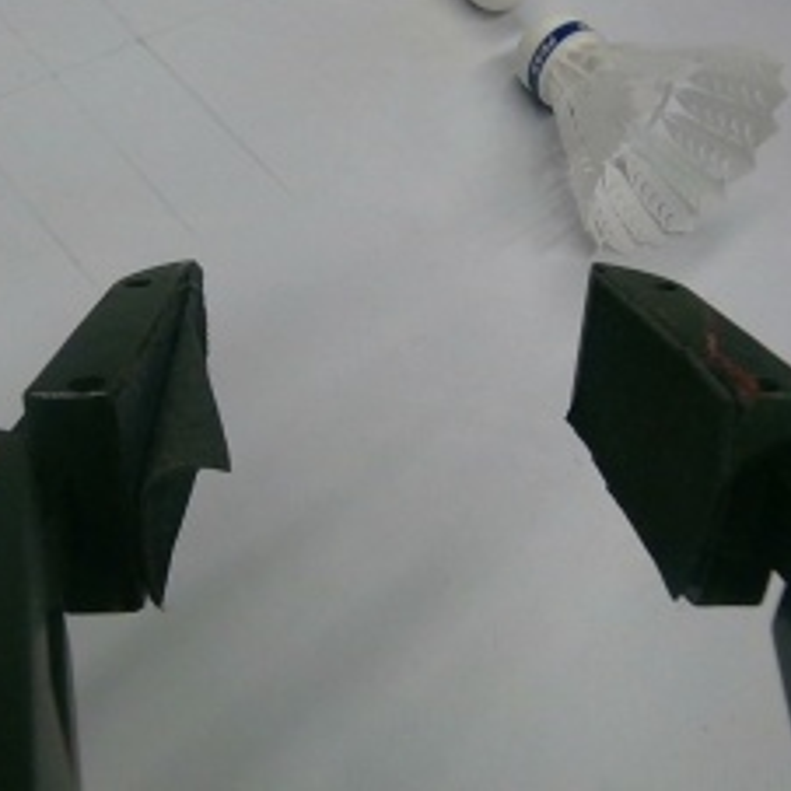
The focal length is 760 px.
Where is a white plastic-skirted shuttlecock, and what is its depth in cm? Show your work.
Position in the image: (663, 113)
Edge pixels: (620, 250), (656, 50)
Apparent size = √((656 − 620)² + (250 − 50)²) = 203 px
Physical size ≈ 5.8 cm
Distance from the camera = focal length × physical size ÷ apparent size = 760 × 5.8 ÷ 203 = 21.7 cm
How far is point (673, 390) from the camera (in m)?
0.09
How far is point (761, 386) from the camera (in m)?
0.08
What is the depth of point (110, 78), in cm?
22.8
